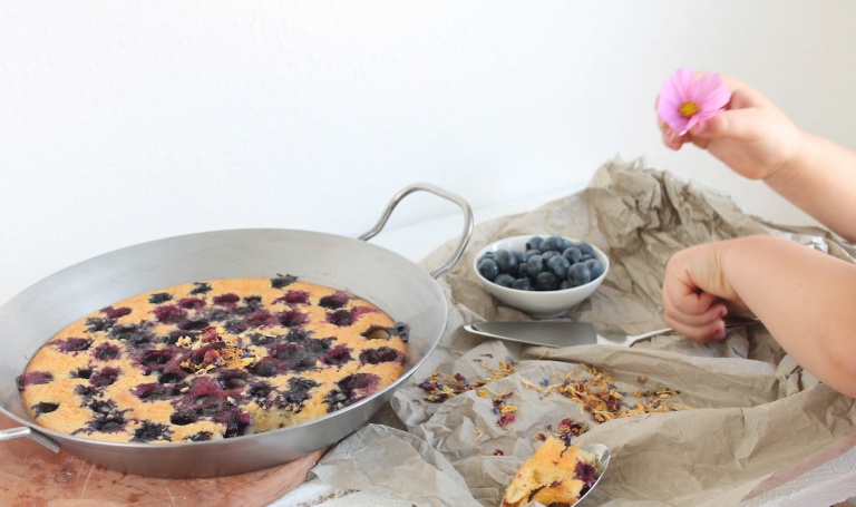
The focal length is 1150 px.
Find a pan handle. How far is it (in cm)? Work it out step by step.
Pixel: (439, 194)
Opposite edges: (387, 204), (470, 235)
Size in the image = sqrt((470 - 387)^2 + (235 - 204)^2) = 89 px
Physical size: about 6.6 cm
Depth = focal length * physical size / size in the image = 1150 * 6.6 / 89 = 85.3 cm
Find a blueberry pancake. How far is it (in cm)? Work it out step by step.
Pixel: (212, 362)
Opposite edges: (18, 386), (406, 335)
Size in the image = sqrt((406 - 18)^2 + (386 - 335)^2) = 391 px
Physical size: about 26.3 cm
Depth = focal length * physical size / size in the image = 1150 * 26.3 / 391 = 77.4 cm
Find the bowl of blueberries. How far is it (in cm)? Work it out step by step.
Pixel: (541, 272)
Opposite edges: (475, 271), (605, 274)
Size in the image = sqrt((605 - 475)^2 + (274 - 271)^2) = 130 px
Physical size: about 10.4 cm
Depth = focal length * physical size / size in the image = 1150 * 10.4 / 130 = 92.0 cm
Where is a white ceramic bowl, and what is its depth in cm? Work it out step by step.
Pixel: (538, 298)
Opposite edges: (473, 270), (592, 293)
Size in the image = sqrt((592 - 473)^2 + (293 - 270)^2) = 121 px
Physical size: about 9.5 cm
Depth = focal length * physical size / size in the image = 1150 * 9.5 / 121 = 90.3 cm
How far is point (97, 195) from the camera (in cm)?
94.0
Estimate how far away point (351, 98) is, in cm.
101.8
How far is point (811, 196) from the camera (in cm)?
85.4
